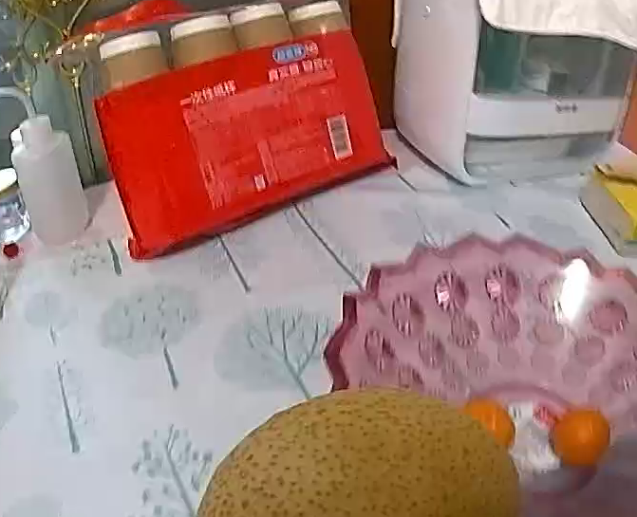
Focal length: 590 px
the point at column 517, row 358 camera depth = 409mm
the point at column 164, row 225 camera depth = 504mm
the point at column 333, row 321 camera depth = 454mm
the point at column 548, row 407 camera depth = 378mm
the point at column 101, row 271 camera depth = 515mm
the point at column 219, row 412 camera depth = 381mm
